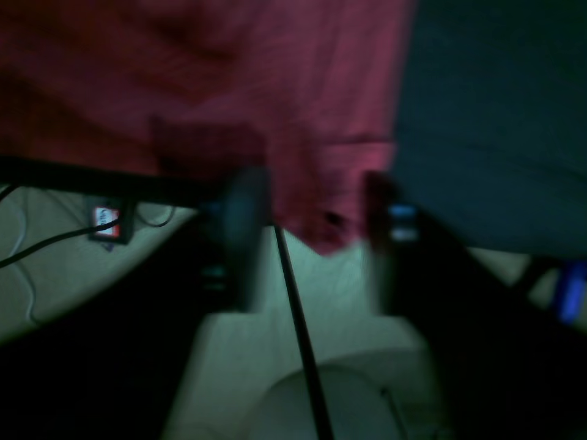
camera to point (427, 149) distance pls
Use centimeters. 15.3 cm.
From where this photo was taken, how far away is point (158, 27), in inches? 4.4 in.
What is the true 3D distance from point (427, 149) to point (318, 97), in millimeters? 59 mm.
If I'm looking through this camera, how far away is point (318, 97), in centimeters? 13.1 cm.
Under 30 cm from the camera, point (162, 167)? Yep.
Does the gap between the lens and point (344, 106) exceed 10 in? Nope.
